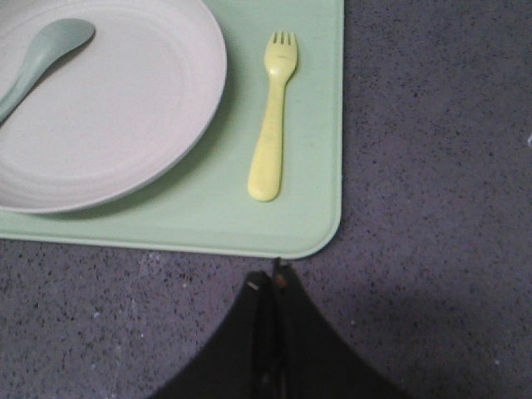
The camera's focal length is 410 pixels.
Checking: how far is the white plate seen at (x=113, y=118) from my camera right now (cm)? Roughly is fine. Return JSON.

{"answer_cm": 31}

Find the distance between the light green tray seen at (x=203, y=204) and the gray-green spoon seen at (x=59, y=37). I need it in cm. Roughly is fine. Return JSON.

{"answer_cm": 19}

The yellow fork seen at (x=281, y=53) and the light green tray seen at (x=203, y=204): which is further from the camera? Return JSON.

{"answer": "yellow fork"}

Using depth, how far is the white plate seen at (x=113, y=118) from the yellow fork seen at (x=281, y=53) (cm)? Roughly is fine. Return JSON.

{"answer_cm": 14}

